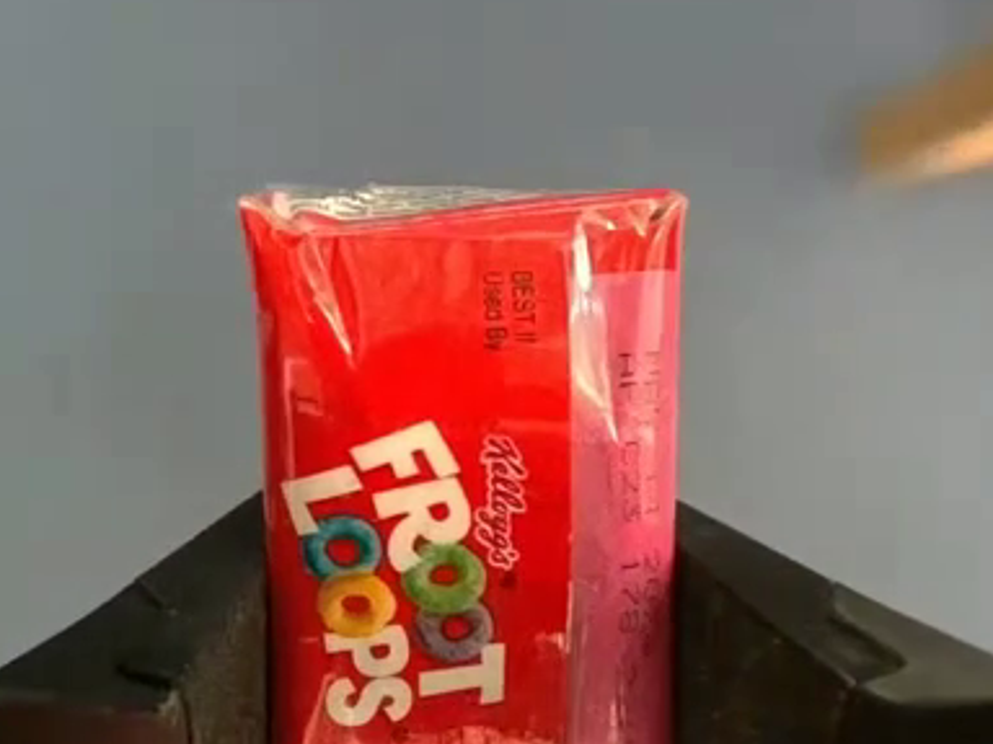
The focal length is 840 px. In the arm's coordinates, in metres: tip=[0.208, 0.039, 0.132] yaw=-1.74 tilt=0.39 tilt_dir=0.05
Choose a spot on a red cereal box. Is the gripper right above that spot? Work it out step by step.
Red cereal box: at (466, 306)
Where the gripper would land: (472, 525)
Gap right in the picture ≈ 0.000 m
Gap up in the picture ≈ 0.025 m
Picture right, in the arm's axes = (cos(yaw), sin(yaw)) = (cos(-1.74), sin(-1.74)) = (-0.168, -0.986)
Picture up, in the arm's axes = (-sin(yaw), cos(yaw)) = (0.986, -0.168)
Move = gap right * picture right + gap up * picture up = 0.000 * (-0.168, -0.986) + 0.025 * (0.986, -0.168) = (0.025, -0.004) m
Goal = tip + move = (0.208, 0.039) + (0.025, -0.004) = (0.233, 0.035) m
Distance to move = sqrt(0.025^2 + (-0.004)^2) = 0.025 m
Lined up (within 0.02 m)? 0.025 >= 0.02, so no
